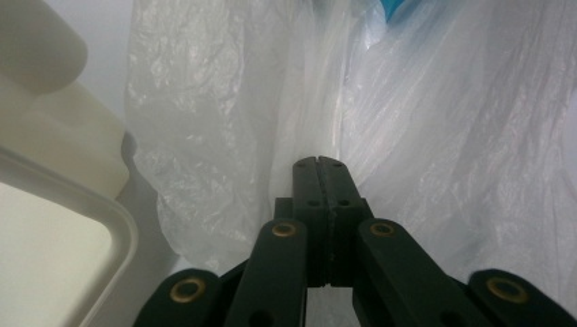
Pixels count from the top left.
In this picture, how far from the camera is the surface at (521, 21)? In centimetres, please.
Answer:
Roughly 14.6 centimetres.
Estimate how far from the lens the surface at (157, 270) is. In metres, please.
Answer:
Roughly 0.110 metres.
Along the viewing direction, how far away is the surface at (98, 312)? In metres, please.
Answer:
Roughly 0.105 metres.
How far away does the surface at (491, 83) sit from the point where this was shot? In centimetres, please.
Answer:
Roughly 14.3 centimetres.
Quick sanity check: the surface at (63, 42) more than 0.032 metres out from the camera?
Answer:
Yep.
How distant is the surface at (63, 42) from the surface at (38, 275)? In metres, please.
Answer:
Roughly 0.093 metres.
